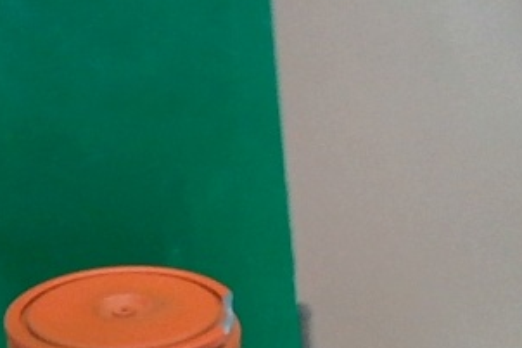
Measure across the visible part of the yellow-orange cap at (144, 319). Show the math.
Physical size ≈ 4.5 cm
Endpoints: (6, 319), (234, 319)
Apparent size = 234 - 6 = 228 px
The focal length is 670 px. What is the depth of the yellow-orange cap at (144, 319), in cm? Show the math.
Distance from the camera = focal length × physical size / apparent size = 670 × 4.5 / 228 = 13.2 cm
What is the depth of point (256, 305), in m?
0.23
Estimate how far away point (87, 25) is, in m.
0.21
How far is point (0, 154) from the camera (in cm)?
19.9
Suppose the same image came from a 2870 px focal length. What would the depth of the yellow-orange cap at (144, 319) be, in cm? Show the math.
Distance from the camera = focal length × physical size / apparent size = 2870 × 4.5 / 228 = 56.6 cm
